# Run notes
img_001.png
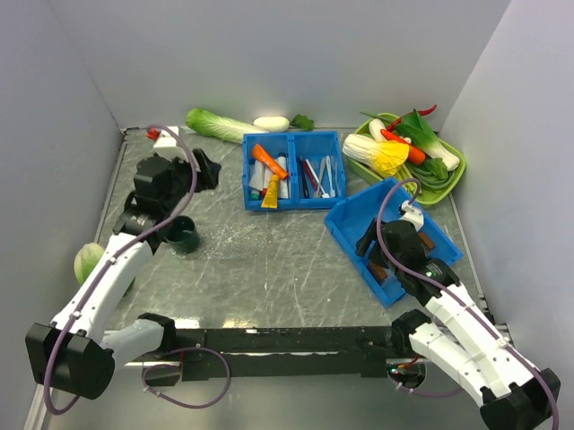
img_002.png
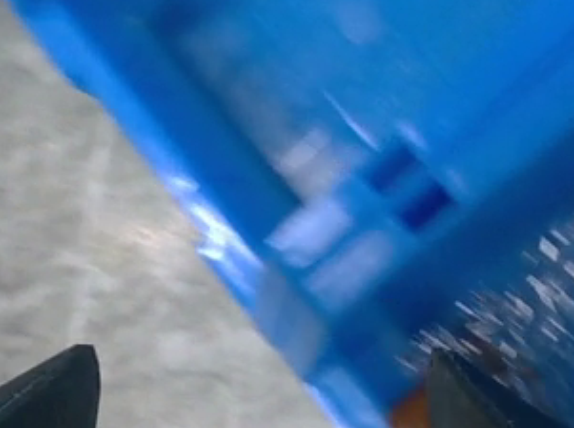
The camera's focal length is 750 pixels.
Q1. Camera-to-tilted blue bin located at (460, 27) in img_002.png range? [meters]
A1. 0.26 metres.

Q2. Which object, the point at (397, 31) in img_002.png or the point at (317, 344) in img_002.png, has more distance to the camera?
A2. The point at (397, 31) in img_002.png, by depth.

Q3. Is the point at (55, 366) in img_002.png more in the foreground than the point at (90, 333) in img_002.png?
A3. Yes

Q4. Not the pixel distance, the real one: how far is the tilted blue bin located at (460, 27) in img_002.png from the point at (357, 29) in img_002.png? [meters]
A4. ~0.04 metres

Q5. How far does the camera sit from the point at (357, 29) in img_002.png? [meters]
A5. I'd say 0.27 metres.

